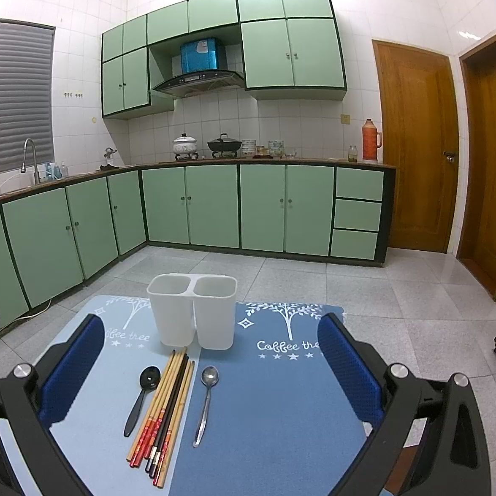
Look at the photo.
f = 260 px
To centre the black spoon near (150, 375), which direction would be productive to pan, left or right?
left
Suppose another picture is butted against this photo's right edge. Is the black spoon near (150, 375) nearer that shared border than the opposite edge?
no
